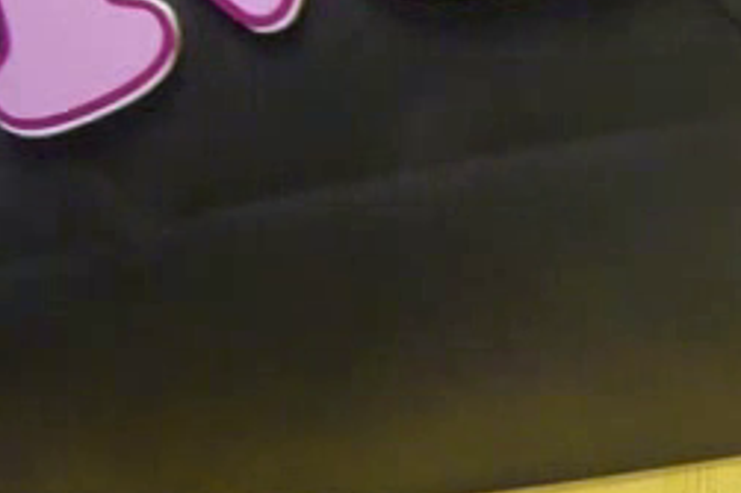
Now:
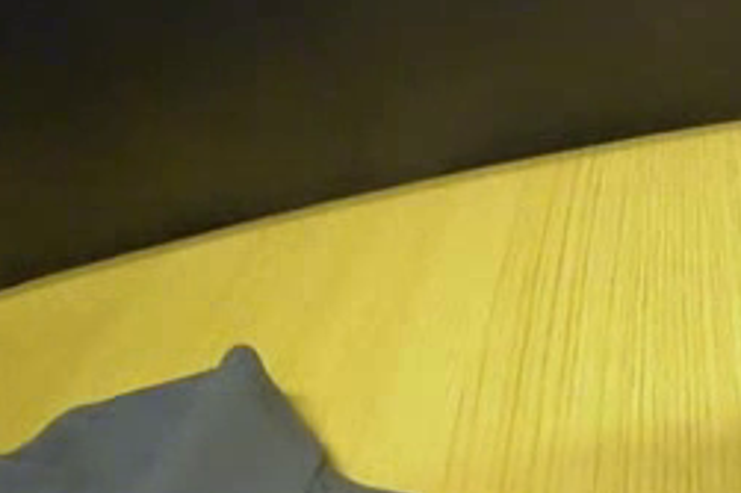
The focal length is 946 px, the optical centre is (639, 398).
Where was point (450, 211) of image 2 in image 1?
out of view
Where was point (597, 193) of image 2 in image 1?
out of view
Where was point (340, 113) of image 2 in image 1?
[537, 432]
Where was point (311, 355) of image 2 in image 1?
out of view
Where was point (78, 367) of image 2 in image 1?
out of view
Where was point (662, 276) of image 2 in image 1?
out of view
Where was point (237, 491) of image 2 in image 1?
out of view
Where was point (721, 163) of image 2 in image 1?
out of view
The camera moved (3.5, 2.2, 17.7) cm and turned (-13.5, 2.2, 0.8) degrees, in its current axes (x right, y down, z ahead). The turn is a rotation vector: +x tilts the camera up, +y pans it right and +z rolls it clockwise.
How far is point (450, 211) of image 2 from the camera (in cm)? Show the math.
Match in image 1: out of view, so can't triangulate
Estimated depth ≈ 33.3 cm
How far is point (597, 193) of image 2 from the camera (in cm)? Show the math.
Match in image 1: out of view, so can't triangulate
Estimated depth ≈ 31.7 cm
